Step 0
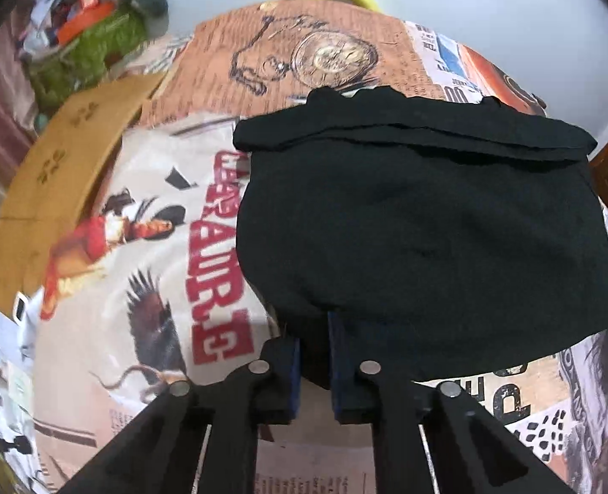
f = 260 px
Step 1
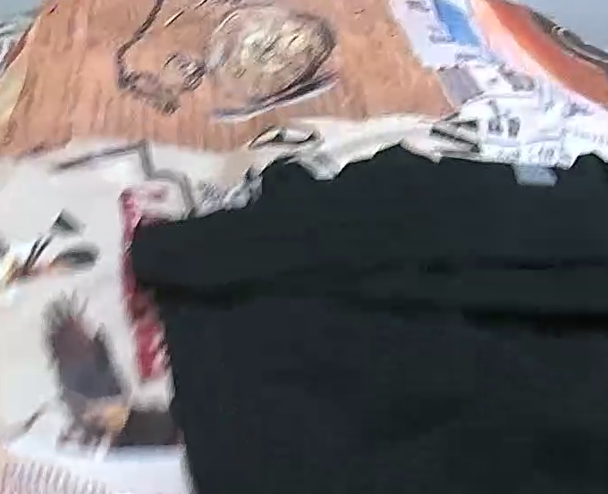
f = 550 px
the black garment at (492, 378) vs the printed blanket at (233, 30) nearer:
black garment
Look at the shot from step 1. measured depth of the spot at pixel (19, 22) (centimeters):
75.9
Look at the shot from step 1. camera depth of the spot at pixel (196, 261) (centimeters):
25.2
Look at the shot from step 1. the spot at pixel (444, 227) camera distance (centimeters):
27.2
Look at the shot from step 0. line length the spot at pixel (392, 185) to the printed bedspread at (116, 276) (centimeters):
19.2
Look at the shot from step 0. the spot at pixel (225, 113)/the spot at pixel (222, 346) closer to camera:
spot at pixel (222, 346)
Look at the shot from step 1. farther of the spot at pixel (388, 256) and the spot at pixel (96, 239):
spot at pixel (96, 239)
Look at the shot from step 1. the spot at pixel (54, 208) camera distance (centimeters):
37.5
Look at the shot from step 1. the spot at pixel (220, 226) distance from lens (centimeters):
27.0
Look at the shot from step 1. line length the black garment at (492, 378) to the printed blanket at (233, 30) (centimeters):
46.3
